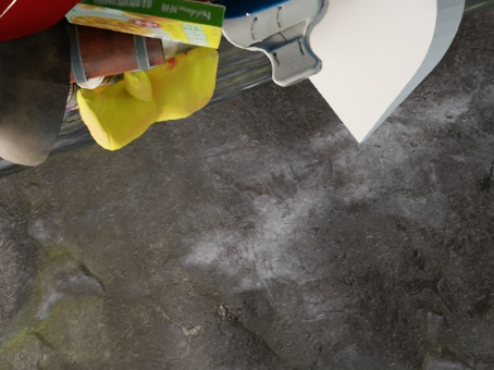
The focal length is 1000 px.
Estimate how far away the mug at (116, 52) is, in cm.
114.8
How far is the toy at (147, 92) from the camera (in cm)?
131.3
